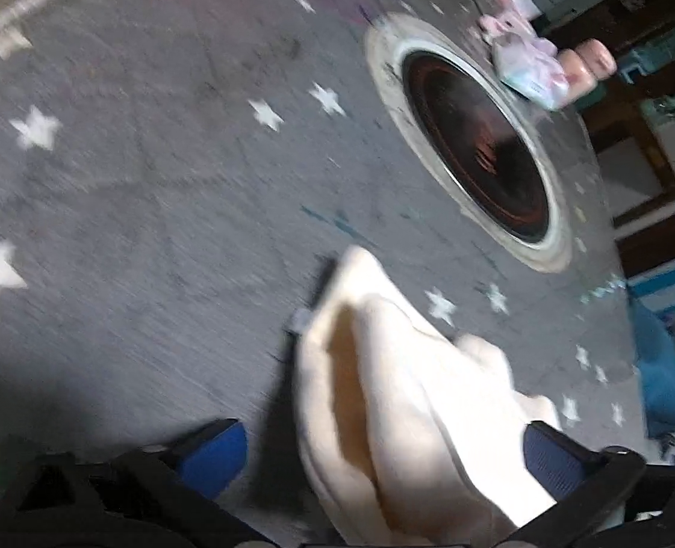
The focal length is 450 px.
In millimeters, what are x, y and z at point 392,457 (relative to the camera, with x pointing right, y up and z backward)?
(18, -60, -138)

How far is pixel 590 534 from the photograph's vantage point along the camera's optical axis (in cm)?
5.5

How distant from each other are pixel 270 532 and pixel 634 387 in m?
0.51

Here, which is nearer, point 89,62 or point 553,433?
point 553,433

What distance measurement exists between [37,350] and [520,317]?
1.039ft

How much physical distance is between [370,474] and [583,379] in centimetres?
30.3

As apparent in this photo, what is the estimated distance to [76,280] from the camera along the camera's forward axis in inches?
5.77

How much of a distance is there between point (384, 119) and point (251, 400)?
23.3cm

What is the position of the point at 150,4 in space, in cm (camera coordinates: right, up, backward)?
(-11.9, 16.8, -22.4)

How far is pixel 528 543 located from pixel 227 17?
12.43 inches

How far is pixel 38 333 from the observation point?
131mm

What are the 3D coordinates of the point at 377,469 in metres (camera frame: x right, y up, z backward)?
(0.013, -0.067, -0.143)

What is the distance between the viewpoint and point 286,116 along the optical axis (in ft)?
0.83

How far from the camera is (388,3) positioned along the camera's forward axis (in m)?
0.44

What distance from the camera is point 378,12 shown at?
16.15 inches

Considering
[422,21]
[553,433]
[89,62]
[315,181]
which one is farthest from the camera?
[422,21]

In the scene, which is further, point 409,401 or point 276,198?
point 276,198

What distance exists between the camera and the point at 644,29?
10.118 feet

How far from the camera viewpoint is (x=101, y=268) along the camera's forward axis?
15.5 cm

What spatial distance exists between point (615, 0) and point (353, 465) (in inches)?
205.54

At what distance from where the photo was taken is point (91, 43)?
0.19 metres

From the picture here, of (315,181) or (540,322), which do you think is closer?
(315,181)

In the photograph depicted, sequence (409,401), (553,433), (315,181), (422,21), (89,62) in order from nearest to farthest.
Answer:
(553,433) → (409,401) → (89,62) → (315,181) → (422,21)
